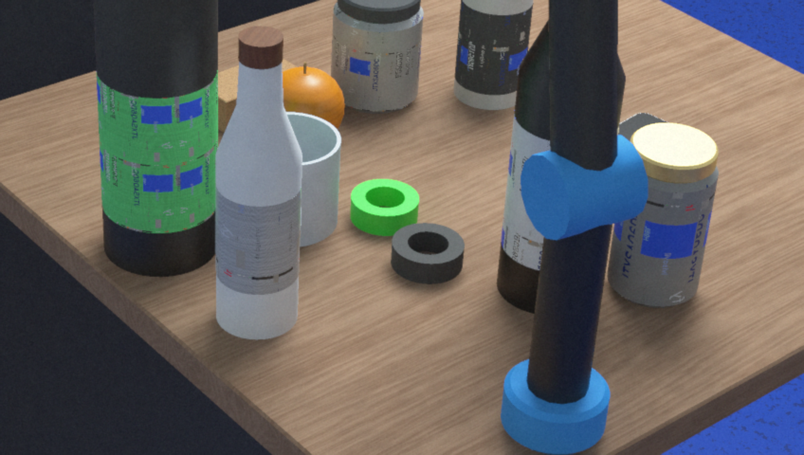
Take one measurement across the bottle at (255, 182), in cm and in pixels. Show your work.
Physical span ≈ 5.8 cm
Edges: (216, 182), (301, 182)
Span in the image = 301 - 216 = 85 px
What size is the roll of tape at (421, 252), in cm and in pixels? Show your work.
Physical span ≈ 5.4 cm
Edges: (392, 251), (463, 255)
Span in the image = sqrt((463 - 392)^2 + (255 - 251)^2) = 71 px
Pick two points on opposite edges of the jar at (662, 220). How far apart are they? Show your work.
Physical span ≈ 13.9 cm
Edges: (647, 306), (679, 125)
Span in the image = sqrt((679 - 647)^2 + (306 - 125)^2) = 184 px
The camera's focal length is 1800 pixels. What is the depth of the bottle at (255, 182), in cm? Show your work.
Distance = focal length * physical span / span in the image = 1800 * 5.8 / 85 = 122.8 cm
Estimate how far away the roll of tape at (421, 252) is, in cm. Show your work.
Distance = focal length * physical span / span in the image = 1800 * 5.4 / 71 = 136.9 cm
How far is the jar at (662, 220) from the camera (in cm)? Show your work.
Distance = focal length * physical span / span in the image = 1800 * 13.9 / 184 = 136.0 cm
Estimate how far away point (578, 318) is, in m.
1.166
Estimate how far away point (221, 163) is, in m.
1.236
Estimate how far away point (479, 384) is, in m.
1.274
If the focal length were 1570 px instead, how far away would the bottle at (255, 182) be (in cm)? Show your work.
Distance = focal length * physical span / span in the image = 1570 * 5.8 / 85 = 107.1 cm
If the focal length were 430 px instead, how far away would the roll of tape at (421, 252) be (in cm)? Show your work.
Distance = focal length * physical span / span in the image = 430 * 5.4 / 71 = 32.7 cm
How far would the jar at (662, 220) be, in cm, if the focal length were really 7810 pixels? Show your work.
Distance = focal length * physical span / span in the image = 7810 * 13.9 / 184 = 590.0 cm
